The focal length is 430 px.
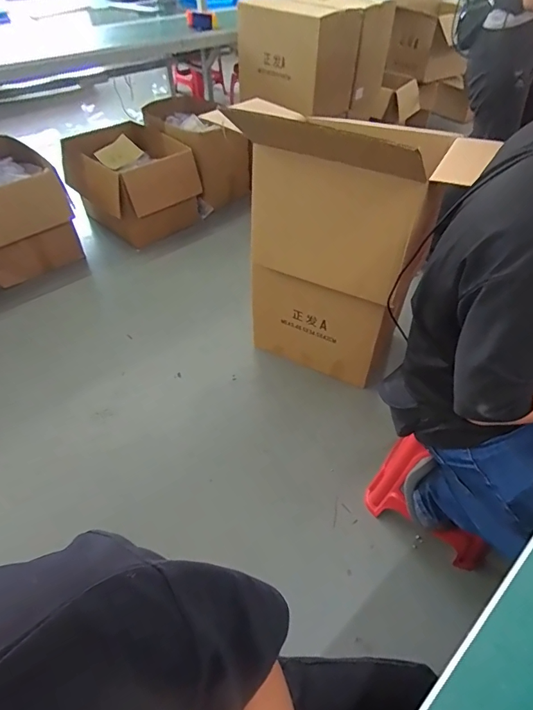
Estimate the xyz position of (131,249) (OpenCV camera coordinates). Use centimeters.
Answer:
(-68.9, -53.8, 226.2)

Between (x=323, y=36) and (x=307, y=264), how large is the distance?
0.940m

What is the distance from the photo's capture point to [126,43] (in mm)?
2153

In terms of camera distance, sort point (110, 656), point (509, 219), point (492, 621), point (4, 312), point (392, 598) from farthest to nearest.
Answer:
point (4, 312) > point (392, 598) > point (509, 219) > point (492, 621) > point (110, 656)

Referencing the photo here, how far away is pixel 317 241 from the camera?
149.1 cm

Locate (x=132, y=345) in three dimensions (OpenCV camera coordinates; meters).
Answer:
(-0.525, -0.034, 1.703)

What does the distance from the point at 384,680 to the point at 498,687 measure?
24.4 cm

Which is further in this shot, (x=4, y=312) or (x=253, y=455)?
(x=4, y=312)

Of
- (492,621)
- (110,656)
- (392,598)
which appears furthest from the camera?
(392,598)

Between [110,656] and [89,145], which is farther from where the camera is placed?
[89,145]

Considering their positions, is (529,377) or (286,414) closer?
(529,377)

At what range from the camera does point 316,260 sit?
1.547m

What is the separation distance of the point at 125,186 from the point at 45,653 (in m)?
2.004

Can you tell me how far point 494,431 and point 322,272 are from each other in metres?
0.977

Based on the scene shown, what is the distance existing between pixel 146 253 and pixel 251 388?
37.99 inches

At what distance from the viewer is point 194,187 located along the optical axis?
210.4cm

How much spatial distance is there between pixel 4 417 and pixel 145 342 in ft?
1.794

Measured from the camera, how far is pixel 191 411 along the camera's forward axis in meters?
1.592

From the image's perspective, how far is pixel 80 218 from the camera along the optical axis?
2130 mm

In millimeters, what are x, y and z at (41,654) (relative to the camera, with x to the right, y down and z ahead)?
(-86, 115, 158)

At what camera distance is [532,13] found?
1403 millimetres

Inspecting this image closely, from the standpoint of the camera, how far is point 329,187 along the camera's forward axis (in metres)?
1.332

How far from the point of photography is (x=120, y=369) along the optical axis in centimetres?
165.6
